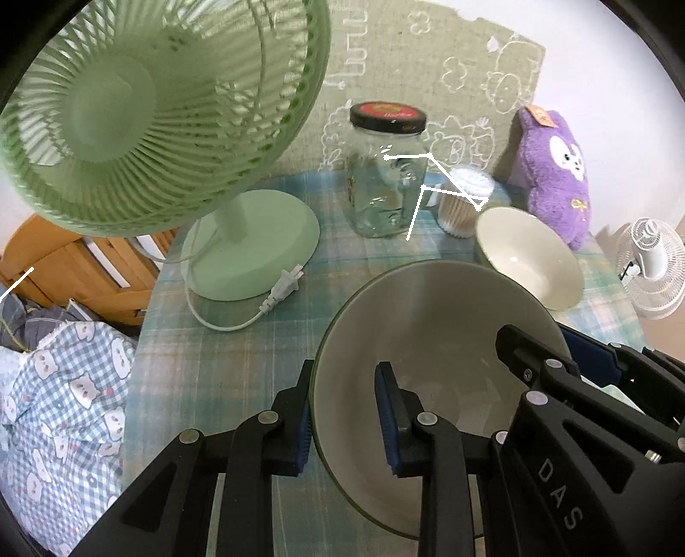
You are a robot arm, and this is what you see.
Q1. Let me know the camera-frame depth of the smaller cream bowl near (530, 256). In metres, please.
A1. Approximately 0.233 m.

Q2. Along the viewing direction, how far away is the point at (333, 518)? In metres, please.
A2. I'd estimate 0.143 m.

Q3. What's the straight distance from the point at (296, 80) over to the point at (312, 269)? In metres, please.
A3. They're about 0.190 m apart.

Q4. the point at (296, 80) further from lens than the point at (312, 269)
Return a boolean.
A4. False

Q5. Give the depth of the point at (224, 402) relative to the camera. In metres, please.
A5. Somewhere near 0.193 m.

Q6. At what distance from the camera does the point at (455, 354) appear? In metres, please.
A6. I'd estimate 0.144 m.

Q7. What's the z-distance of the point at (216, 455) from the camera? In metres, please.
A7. The camera is 0.063 m from the point at (216, 455).

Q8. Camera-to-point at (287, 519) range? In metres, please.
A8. 0.141 m or so.

